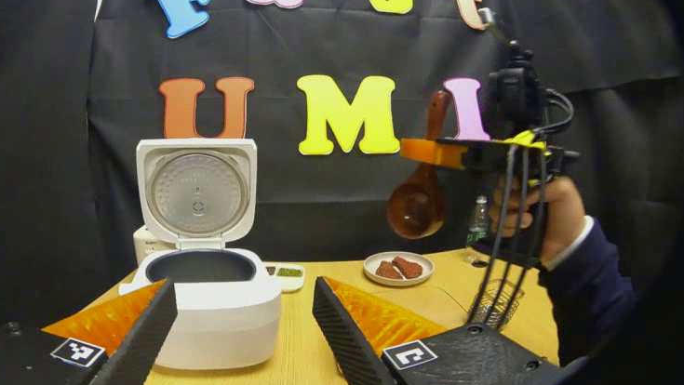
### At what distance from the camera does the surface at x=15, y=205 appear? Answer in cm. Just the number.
40.9

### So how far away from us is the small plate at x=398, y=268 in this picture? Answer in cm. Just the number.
75.2

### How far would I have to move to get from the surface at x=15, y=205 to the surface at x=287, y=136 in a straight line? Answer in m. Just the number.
0.842

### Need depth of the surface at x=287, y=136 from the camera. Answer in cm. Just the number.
87.5

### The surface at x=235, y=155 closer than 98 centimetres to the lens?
Yep

